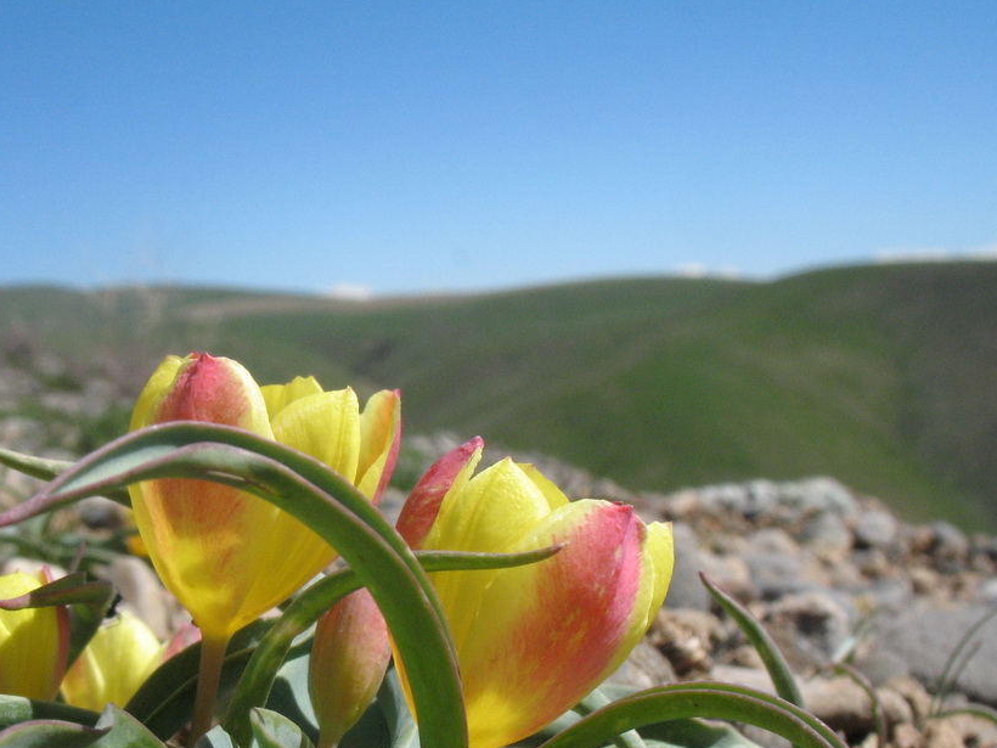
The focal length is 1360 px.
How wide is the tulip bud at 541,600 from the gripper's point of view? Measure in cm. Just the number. 3.9
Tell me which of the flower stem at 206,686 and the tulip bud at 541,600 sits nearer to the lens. tulip bud
